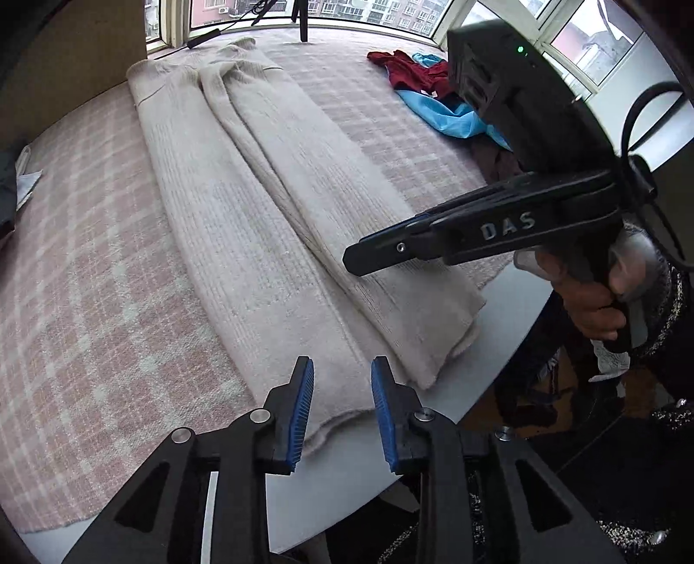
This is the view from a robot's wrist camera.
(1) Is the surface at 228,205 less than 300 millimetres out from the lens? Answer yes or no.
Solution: yes
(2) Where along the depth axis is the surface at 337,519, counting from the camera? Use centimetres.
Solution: 13.5 centimetres
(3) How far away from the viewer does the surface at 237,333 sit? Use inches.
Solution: 6.1 inches
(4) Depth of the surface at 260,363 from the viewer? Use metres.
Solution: 0.154 metres
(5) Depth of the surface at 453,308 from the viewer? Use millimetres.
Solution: 192 millimetres
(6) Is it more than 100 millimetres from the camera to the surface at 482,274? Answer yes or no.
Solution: yes
